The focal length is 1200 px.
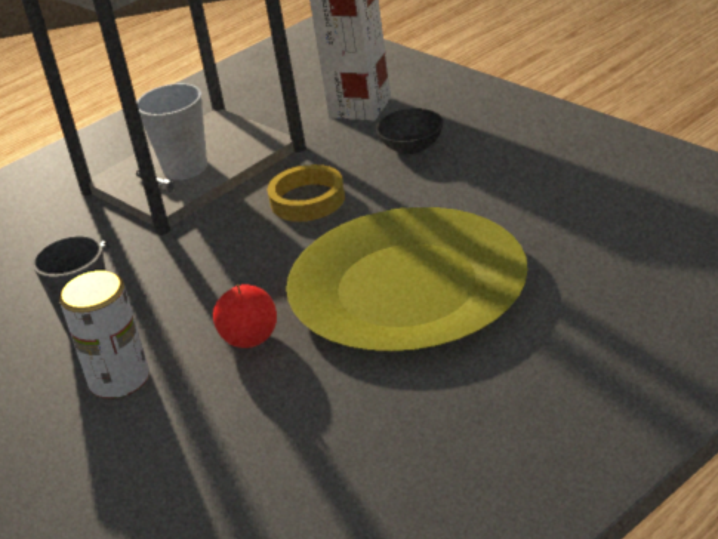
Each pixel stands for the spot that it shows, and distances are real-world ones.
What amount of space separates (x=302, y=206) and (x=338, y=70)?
26.1cm

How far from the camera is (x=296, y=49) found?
1.887m

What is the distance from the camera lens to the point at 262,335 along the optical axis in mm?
1264

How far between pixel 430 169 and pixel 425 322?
318 mm

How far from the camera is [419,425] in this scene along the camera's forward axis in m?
1.158

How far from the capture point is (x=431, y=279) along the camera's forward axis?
1.340 m

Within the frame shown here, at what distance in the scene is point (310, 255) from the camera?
4.549 feet

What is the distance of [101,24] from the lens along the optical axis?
1332 millimetres

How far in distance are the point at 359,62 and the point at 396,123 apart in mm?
97

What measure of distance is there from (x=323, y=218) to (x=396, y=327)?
0.823 ft

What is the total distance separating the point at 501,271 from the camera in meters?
1.321

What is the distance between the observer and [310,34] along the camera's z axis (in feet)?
6.320

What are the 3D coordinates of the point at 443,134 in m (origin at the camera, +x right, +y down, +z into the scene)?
(0.112, -0.180, 1.608)

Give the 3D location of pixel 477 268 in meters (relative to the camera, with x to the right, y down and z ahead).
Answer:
(0.131, -0.001, 1.343)

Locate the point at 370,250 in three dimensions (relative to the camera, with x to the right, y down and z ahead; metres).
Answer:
(0.014, -0.022, 1.398)

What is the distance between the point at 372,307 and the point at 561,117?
0.454 meters

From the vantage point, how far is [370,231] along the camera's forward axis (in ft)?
4.651
